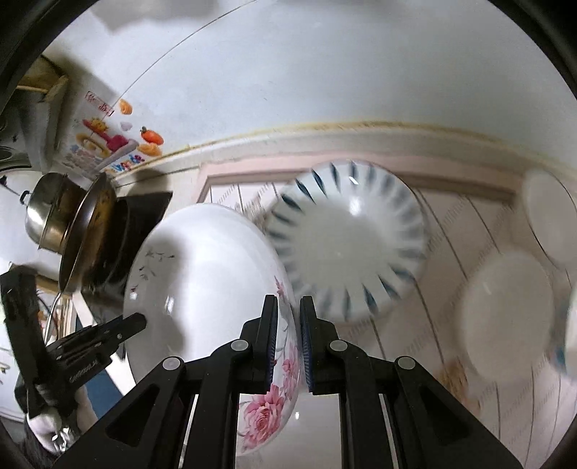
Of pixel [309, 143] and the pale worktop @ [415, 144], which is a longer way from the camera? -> pixel [309, 143]
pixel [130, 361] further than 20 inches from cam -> no
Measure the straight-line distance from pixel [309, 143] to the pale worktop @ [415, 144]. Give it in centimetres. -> 14 centimetres
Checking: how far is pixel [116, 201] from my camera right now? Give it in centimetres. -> 38 centimetres
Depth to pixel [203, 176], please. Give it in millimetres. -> 400 millimetres
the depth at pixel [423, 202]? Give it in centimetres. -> 22 centimetres
